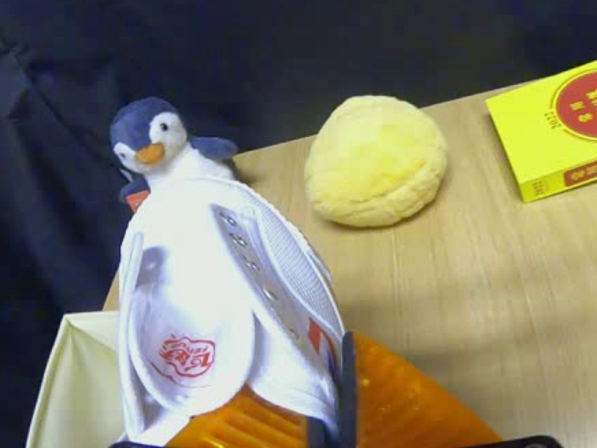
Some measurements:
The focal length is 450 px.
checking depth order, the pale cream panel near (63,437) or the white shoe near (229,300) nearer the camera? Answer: white shoe
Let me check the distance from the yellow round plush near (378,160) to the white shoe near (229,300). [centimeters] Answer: 34.3
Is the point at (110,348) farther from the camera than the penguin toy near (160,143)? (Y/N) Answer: N
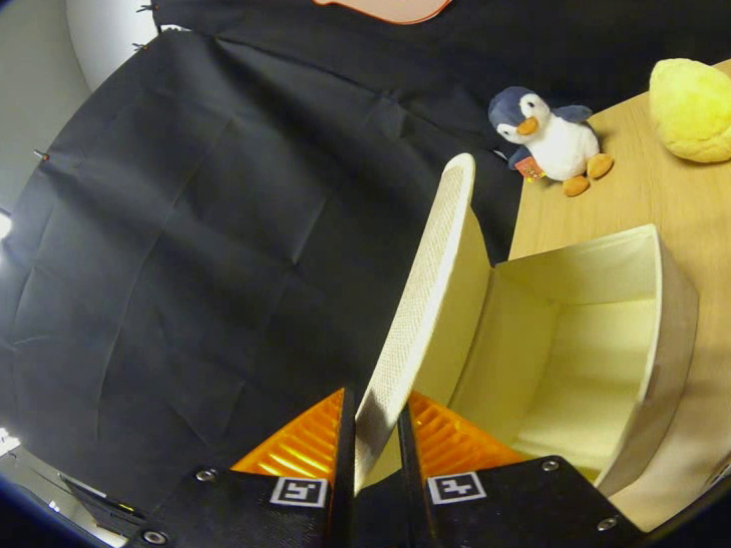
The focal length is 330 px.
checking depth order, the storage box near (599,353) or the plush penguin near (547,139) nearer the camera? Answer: storage box
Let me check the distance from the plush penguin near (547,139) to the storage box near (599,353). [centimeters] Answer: 36.8
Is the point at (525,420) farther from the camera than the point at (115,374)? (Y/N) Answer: N
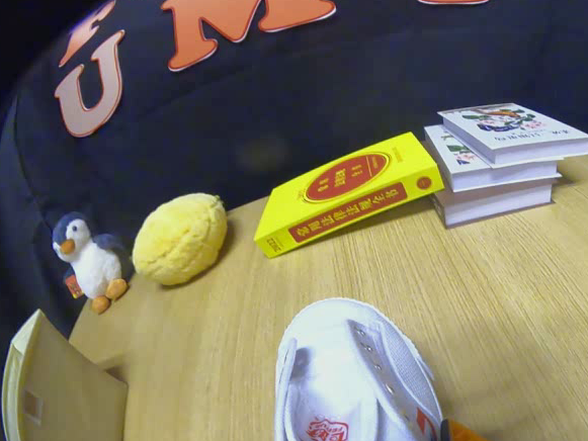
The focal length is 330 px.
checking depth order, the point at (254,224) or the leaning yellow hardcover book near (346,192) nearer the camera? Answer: leaning yellow hardcover book near (346,192)
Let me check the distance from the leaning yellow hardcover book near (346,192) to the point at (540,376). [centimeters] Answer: 32.2
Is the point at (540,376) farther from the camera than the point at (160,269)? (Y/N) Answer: N
